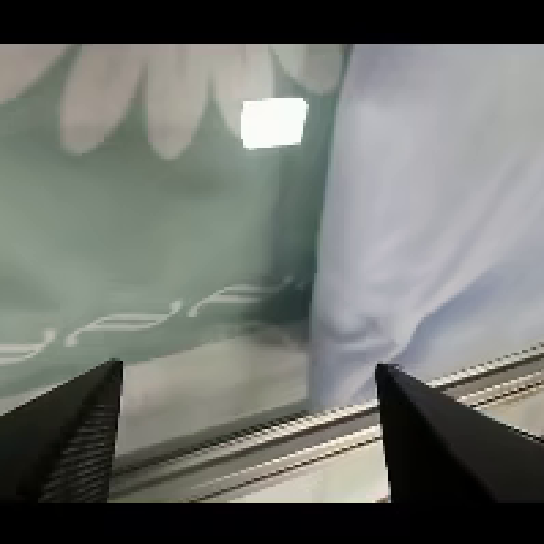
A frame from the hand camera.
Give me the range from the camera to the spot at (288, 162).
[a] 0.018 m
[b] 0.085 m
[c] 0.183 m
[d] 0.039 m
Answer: [c] 0.183 m
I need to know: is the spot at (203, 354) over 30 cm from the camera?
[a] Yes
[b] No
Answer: [b] No
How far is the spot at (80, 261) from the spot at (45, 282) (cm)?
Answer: 1.1 cm
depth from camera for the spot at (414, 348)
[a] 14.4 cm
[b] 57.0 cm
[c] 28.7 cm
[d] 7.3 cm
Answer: [c] 28.7 cm
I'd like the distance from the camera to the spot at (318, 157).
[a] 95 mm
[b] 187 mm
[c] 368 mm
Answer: [b] 187 mm
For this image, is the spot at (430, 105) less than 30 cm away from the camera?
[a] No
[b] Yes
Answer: [b] Yes
